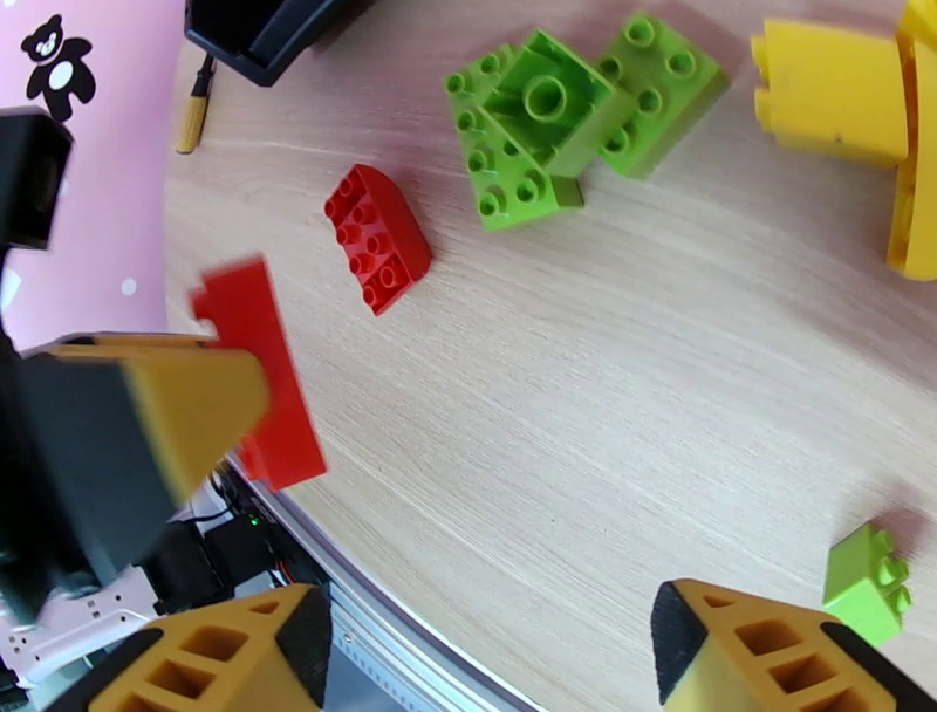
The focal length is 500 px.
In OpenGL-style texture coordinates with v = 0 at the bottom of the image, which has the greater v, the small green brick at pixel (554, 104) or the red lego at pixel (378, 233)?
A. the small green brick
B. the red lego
A

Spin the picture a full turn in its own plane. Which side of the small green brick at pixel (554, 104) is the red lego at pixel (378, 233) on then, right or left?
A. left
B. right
A

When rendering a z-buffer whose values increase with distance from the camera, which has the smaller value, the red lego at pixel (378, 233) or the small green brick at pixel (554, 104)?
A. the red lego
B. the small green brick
B

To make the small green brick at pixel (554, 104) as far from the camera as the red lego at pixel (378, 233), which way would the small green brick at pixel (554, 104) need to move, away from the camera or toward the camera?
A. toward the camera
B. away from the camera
B

